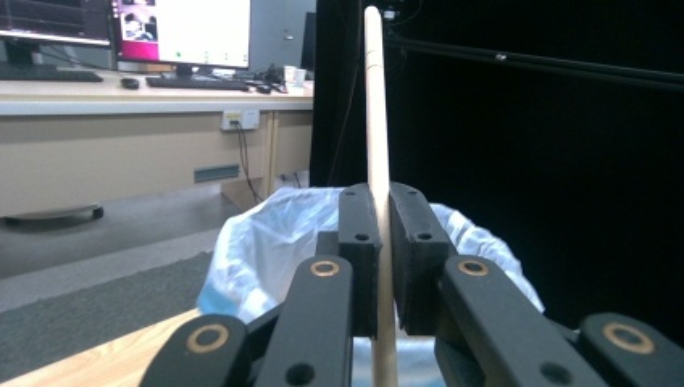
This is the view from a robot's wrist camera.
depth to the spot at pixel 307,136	185 centimeters.
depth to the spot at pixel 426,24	129 centimeters.
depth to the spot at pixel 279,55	490 centimeters.
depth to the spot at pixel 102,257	154 centimeters.
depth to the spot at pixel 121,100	126 centimeters.
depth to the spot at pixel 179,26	160 centimeters.
